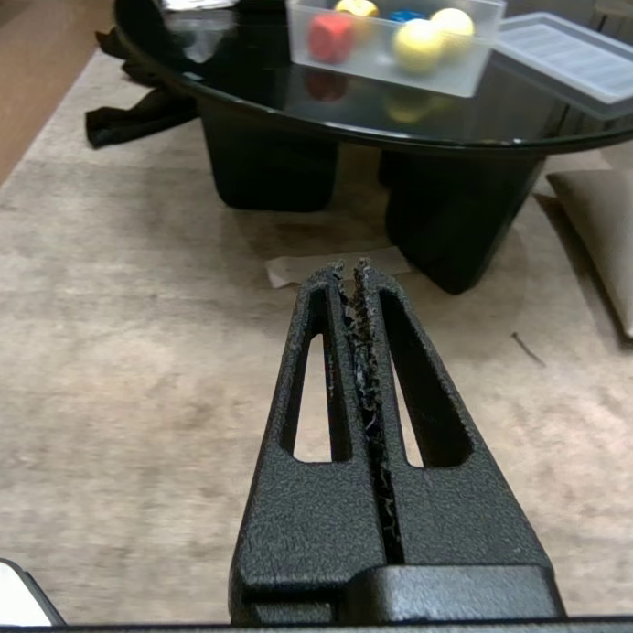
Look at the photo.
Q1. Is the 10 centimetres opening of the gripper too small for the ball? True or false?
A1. false

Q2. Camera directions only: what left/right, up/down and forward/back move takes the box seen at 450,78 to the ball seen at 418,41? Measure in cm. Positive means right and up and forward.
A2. (-4, +4, -1)

